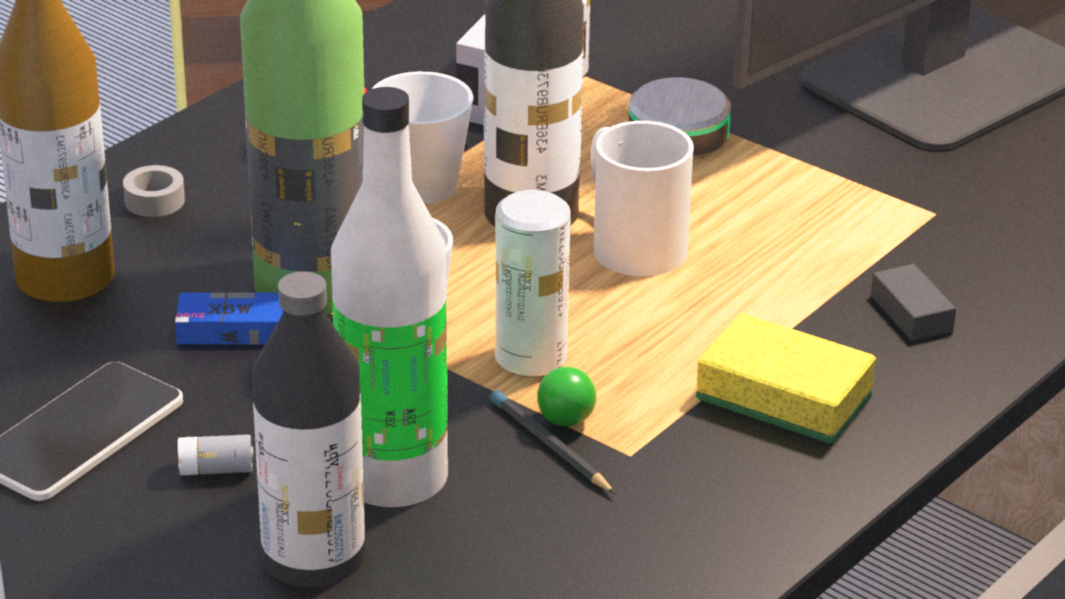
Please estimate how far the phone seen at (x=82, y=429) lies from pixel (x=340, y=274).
Around 0.26 metres.
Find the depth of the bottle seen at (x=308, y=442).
1.72 metres, roughly.
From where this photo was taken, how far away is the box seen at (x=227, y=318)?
About 2.00 metres.
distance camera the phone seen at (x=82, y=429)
1.91 metres, roughly.
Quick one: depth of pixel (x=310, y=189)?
It's 1.98 metres away.
